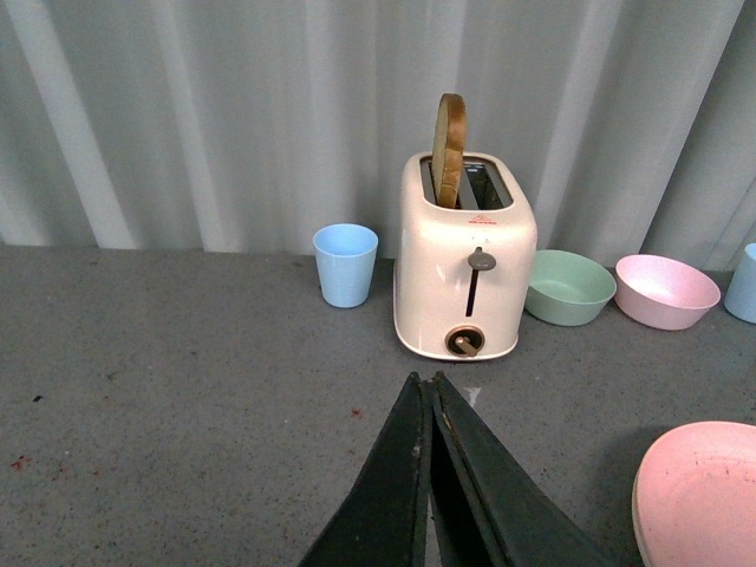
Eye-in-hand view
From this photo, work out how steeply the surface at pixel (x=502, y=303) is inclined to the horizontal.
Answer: 89°
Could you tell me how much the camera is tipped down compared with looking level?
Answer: 33°
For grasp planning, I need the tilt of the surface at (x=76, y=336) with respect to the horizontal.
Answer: 0°
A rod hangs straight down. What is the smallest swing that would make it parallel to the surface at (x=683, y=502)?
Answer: 80°
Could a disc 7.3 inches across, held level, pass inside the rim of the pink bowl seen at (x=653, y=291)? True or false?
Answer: False
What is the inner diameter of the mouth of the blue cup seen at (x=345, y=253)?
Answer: 2.8 inches
